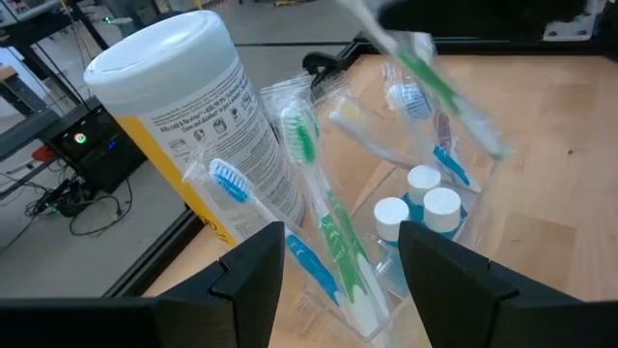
How far past the fingertips, in the pointing direction, is the blue-bristled toothbrush located at (233, 182) (centimeters)? 6.3 cm
Does the blue-bristled toothbrush located at (233, 182) appear on the left or right relative to the tool tip? Left
